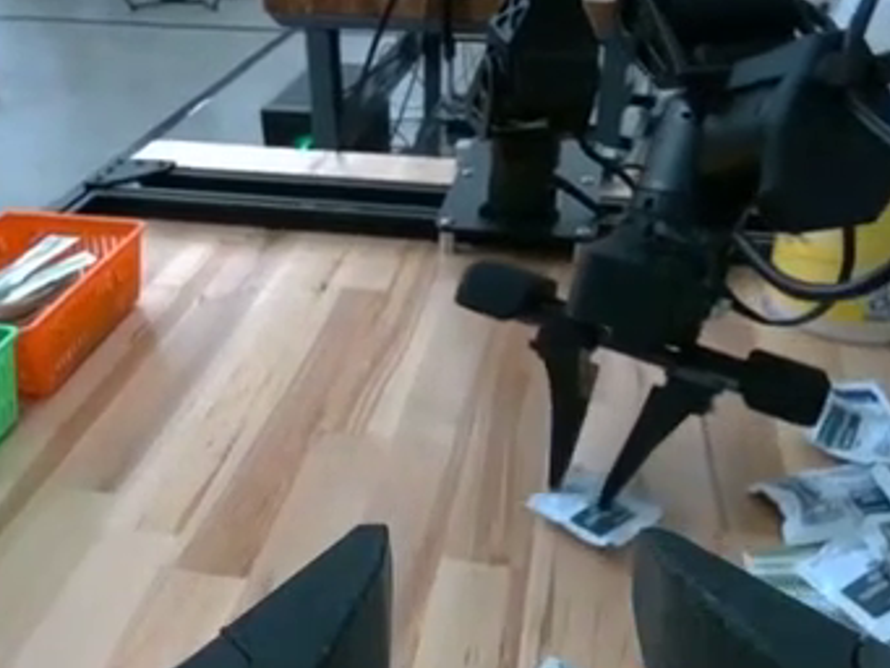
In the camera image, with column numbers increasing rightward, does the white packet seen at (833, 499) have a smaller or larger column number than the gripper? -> larger
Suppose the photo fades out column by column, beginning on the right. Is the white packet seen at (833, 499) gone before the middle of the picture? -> yes
